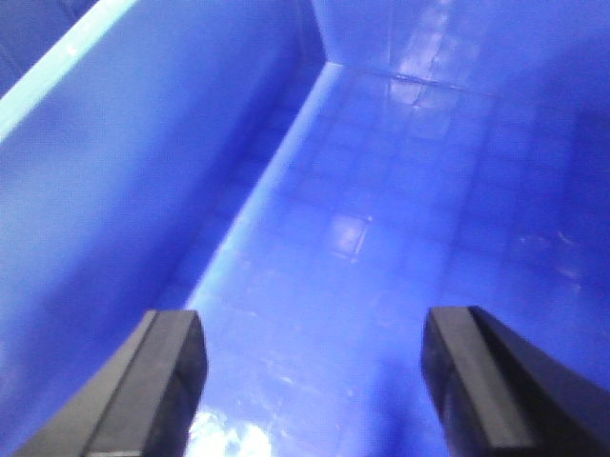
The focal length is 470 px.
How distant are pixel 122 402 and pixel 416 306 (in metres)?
0.259

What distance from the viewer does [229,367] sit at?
12.04 inches

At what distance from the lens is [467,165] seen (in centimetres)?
37.7

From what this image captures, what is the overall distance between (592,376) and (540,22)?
0.250 m

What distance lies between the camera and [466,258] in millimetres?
333

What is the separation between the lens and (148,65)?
264 millimetres

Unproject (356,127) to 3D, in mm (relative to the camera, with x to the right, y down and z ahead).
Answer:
(46, -76, 410)

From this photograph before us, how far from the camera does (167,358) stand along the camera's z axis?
0.096m

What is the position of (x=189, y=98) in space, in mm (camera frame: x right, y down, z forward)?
(-74, -75, 306)

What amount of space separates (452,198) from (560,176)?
0.279 ft

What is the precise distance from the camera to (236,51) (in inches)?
13.52

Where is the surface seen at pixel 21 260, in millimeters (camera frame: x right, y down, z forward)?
(-132, 22, 222)

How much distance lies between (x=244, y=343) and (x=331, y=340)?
0.058m

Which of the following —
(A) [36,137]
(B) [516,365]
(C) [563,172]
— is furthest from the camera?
(C) [563,172]

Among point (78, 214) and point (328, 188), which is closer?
point (78, 214)

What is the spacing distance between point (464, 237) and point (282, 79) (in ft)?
0.690

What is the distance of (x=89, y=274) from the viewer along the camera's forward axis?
267mm

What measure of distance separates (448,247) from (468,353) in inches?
10.02

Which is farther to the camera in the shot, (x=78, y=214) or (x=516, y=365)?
(x=78, y=214)

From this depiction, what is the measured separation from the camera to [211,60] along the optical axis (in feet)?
1.043

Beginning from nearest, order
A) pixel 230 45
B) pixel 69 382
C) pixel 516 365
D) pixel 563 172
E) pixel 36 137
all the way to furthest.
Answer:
pixel 516 365, pixel 36 137, pixel 69 382, pixel 230 45, pixel 563 172

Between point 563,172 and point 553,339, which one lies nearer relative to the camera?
point 553,339

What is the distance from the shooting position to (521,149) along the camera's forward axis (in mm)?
381
